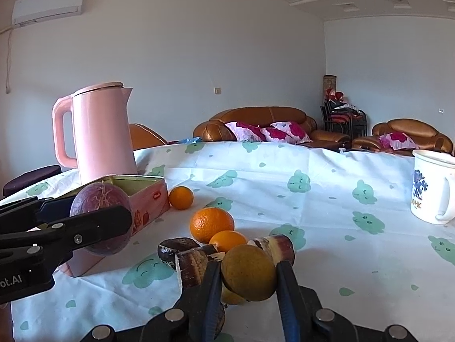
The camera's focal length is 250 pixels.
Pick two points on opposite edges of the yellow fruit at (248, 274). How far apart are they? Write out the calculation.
True size: about 2.4 cm
Edge pixels: (238, 295), (261, 249)
Size in pixels = sqrt((261 - 238)^2 + (295 - 249)^2) = 51 px
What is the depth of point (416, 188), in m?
0.308
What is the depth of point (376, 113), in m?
3.706
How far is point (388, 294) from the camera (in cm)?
18.1
